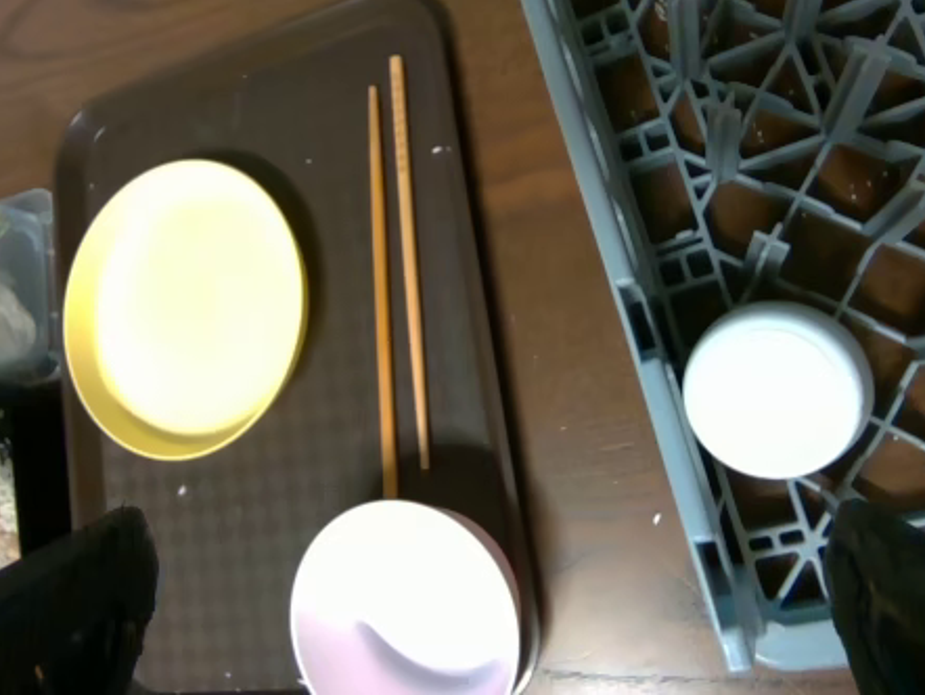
How wide is the small white cup near (779, 379) from the gripper's point of view? (in mm)
Answer: 57 mm
Which of the small white cup near (779, 379) and the white bowl near (407, 601) is at the front, depth-wise?
Answer: the small white cup
